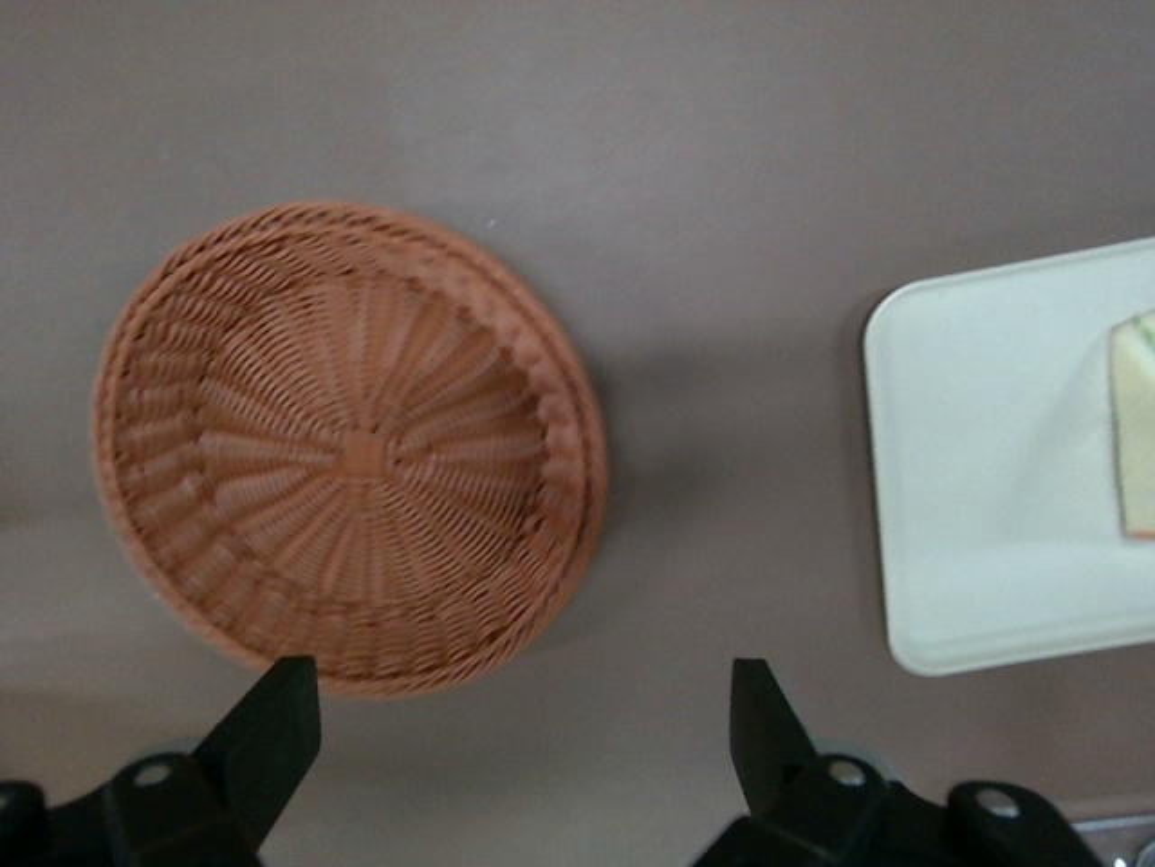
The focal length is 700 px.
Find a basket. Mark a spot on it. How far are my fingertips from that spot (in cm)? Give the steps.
Where the fingertips would meet: pixel (530, 667), depth ≈ 16.3 cm
Basket: pixel (351, 441), depth ≈ 43.7 cm
Ahead = object depth − fingertip depth = 43.7 − 16.3 = 27.4 cm
Right of the fingertips ≈ -13.2 cm
Down from the fingertips ≈ -5.3 cm
Distance = √(ahead² + right² + down²) = √(27.4² + (-13.2)² + (-5.3)²) = 30.9 cm
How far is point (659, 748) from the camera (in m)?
0.506
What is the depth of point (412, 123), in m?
0.398
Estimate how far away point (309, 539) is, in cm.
45.5
